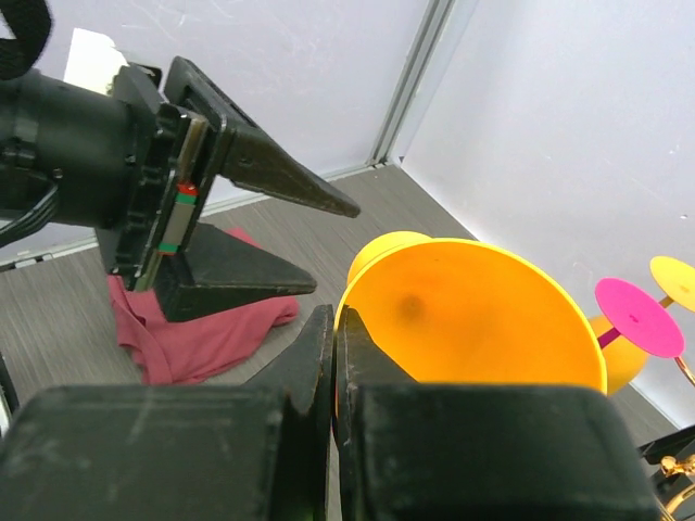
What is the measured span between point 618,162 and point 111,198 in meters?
0.660

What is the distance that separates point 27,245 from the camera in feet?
1.791

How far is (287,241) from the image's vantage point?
65.5 cm

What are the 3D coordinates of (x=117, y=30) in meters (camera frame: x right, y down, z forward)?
(-0.242, -0.254, 0.456)

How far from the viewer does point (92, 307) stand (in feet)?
1.640

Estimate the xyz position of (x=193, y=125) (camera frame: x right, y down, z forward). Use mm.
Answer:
(-52, -50, 150)

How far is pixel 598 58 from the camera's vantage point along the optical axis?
0.577 meters

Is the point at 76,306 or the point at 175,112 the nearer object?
the point at 175,112

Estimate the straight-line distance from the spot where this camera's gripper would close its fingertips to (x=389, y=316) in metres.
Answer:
0.028

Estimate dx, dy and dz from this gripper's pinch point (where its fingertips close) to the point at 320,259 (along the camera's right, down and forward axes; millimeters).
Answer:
(-29, -26, 500)

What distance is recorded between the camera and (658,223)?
23.07 inches

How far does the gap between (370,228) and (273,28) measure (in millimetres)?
333

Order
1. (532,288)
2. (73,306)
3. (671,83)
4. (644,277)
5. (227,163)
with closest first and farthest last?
(532,288) → (227,163) → (73,306) → (671,83) → (644,277)

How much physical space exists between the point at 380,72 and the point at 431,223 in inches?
11.14

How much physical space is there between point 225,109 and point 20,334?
442 millimetres

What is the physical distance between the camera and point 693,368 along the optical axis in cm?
61.1

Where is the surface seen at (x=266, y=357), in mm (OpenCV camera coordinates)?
(-91, 112, 519)

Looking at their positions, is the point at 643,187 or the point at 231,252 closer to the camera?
the point at 231,252

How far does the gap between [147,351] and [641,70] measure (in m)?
0.693

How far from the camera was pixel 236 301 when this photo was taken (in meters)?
0.204

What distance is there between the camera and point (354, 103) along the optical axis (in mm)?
767

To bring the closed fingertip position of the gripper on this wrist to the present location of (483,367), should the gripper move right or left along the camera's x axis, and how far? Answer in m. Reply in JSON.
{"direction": "right", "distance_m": 0.055}

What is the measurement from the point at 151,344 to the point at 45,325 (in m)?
0.132

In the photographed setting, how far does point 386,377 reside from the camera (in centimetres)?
8.5

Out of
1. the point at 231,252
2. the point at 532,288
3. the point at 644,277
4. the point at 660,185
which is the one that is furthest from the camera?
the point at 644,277

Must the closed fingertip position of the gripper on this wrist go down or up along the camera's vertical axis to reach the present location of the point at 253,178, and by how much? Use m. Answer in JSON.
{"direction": "up", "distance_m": 0.052}

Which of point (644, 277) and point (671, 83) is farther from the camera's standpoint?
point (644, 277)
